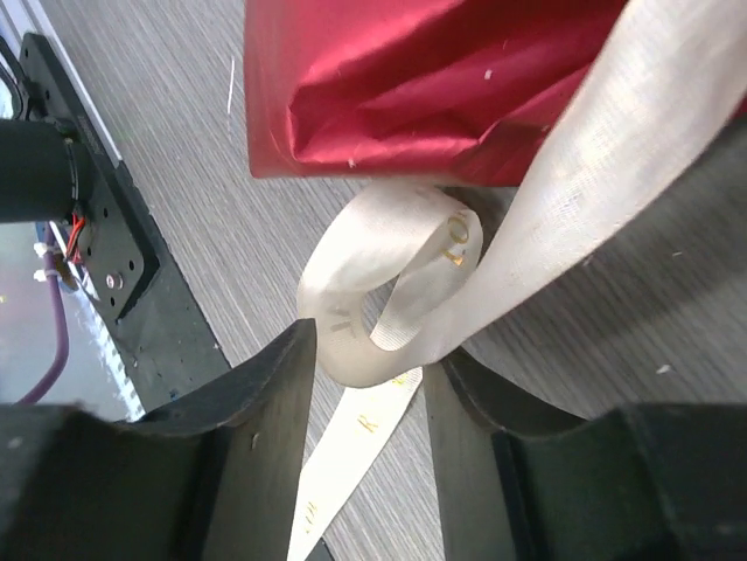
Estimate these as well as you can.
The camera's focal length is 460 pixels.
which way to nudge the arm for the cream ribbon at [665, 84], left or right
Options: right | left
-> right
So is the red paper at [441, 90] left of the fingers, or right of them?
Options: left | right
-> right
How far does the camera sit from the cream ribbon at [665, 84]?
Options: 2.5 in | 1.7 in
-> 2.5 in
the depth at the red paper?
Options: 3.5 in | 5.1 in
-> 3.5 in
